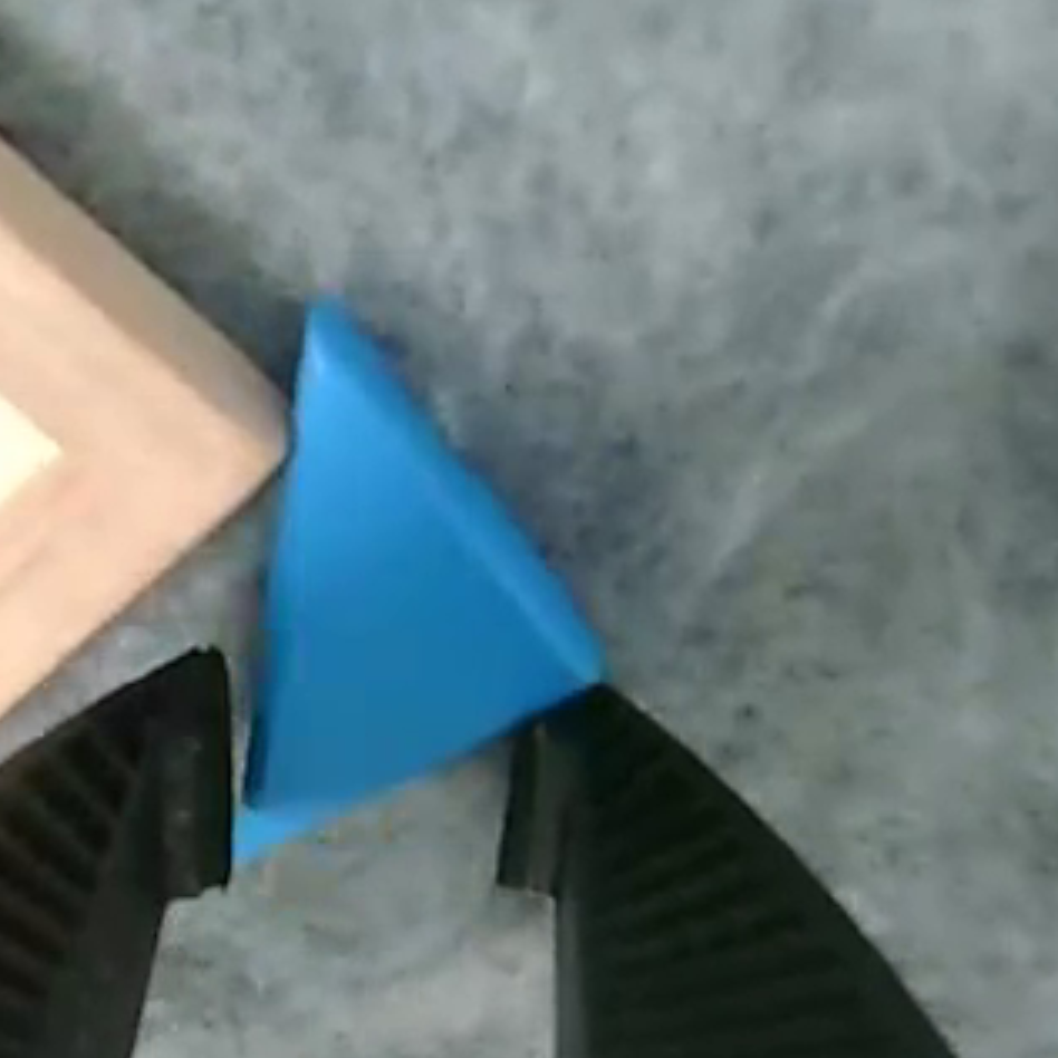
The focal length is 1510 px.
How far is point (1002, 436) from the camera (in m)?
0.107
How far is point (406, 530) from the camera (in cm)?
10.5
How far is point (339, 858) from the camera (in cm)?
13.1
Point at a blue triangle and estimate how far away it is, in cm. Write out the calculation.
Location: (426, 627)
Opposite edges: (268, 578), (580, 616)
Span in pixels = sqrt((580 - 268)^2 + (616 - 578)^2) = 314 px
Real span ≈ 2.4 cm
Distance = focal length * real span / span in pixels = 1510 * 2.4 / 314 = 11.5 cm
